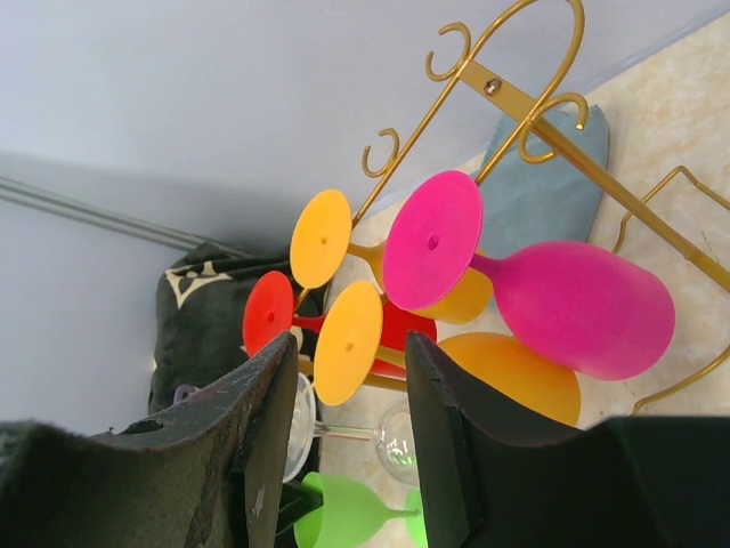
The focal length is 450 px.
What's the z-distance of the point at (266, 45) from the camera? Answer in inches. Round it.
21 inches

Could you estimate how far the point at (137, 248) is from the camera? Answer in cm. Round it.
95 centimeters

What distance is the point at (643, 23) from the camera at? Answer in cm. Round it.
49 centimeters

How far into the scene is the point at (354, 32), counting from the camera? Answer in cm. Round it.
52 centimeters

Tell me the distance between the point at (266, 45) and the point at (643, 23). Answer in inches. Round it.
17 inches

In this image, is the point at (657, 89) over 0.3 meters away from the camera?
yes

